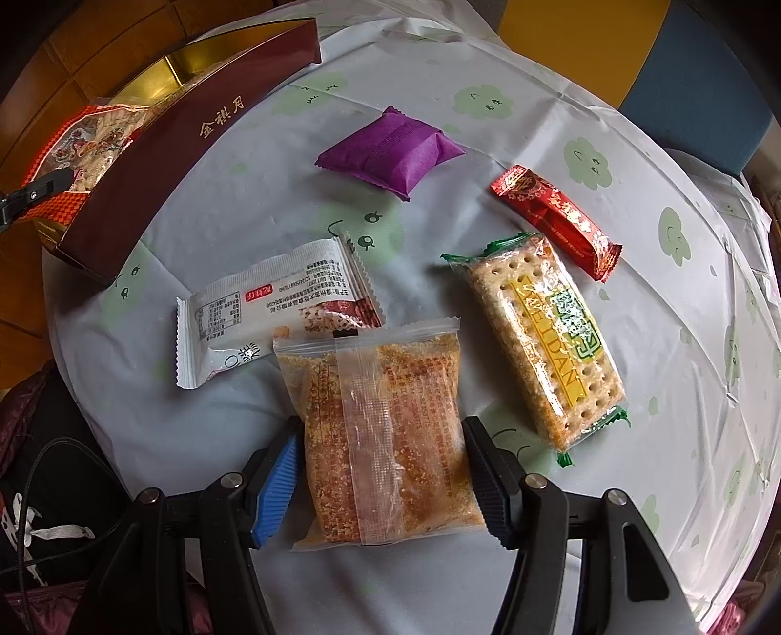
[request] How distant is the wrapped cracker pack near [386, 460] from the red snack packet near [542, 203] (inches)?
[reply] 5.7
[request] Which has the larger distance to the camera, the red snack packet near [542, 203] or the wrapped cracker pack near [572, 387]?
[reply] red snack packet
